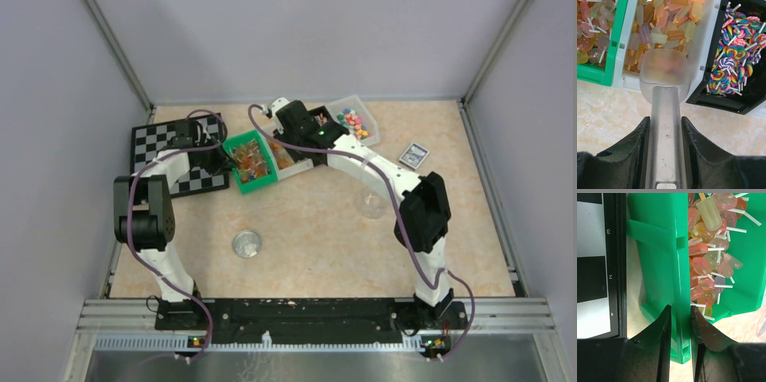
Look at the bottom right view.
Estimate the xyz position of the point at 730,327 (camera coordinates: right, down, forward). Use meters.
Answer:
(0.127, 0.085, 0.356)

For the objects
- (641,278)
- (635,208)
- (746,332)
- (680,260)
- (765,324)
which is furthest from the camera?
(765,324)

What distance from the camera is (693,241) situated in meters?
0.156

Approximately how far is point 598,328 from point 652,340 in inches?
3.80

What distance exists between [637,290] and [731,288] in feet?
0.385

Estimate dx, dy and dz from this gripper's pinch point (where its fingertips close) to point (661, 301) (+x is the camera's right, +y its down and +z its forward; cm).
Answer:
(-1.8, -0.7, 0.6)

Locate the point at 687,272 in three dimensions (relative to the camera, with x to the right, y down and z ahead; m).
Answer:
(0.010, -0.009, 0.109)

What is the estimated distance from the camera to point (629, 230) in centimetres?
13.9

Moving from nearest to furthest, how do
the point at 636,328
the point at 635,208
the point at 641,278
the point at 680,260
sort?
the point at 680,260, the point at 635,208, the point at 641,278, the point at 636,328

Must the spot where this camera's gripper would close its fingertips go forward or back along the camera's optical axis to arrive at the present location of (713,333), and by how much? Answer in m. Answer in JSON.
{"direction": "back", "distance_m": 0.064}

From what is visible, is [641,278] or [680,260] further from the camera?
[641,278]

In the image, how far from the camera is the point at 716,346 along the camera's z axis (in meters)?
0.065

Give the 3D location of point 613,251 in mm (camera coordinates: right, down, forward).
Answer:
(-45, -28, 134)

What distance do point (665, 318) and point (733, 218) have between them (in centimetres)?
12.0

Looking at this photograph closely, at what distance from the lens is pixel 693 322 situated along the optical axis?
0.344 feet

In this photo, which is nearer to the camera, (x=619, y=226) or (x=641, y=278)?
(x=619, y=226)

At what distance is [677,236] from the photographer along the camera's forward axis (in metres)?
0.096

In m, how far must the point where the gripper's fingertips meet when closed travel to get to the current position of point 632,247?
0.074

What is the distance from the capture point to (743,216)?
0.166m

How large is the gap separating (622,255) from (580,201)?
45 millimetres

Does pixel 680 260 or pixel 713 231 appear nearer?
pixel 680 260

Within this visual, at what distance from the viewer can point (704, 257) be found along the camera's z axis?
0.588ft

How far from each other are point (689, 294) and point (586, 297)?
8.1 centimetres

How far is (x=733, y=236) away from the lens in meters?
0.183

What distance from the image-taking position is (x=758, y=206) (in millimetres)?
152

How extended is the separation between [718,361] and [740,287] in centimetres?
17.6

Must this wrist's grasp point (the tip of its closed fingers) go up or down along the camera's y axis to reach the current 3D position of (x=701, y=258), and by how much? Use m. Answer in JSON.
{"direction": "up", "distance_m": 0.049}
